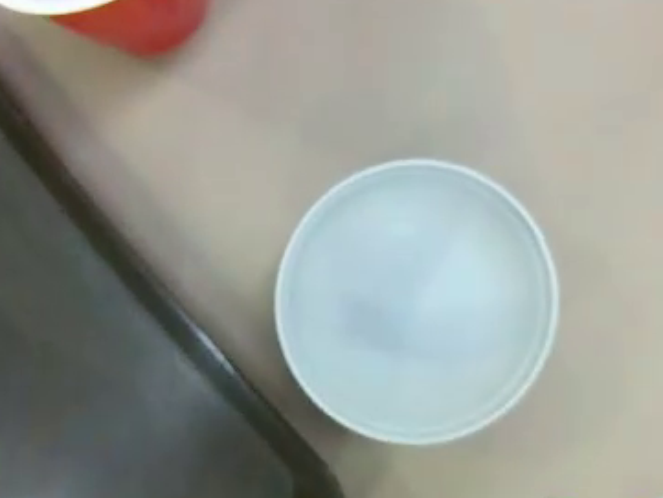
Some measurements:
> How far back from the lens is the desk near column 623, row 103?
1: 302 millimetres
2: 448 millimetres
1
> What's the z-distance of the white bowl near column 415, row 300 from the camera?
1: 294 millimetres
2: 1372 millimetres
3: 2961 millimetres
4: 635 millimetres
1
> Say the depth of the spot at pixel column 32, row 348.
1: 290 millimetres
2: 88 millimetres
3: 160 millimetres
1
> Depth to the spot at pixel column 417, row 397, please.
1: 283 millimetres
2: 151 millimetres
1
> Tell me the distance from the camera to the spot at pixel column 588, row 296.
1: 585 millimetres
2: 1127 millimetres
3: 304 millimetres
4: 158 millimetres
3
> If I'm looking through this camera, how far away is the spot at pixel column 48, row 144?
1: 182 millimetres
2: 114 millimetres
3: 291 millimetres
3
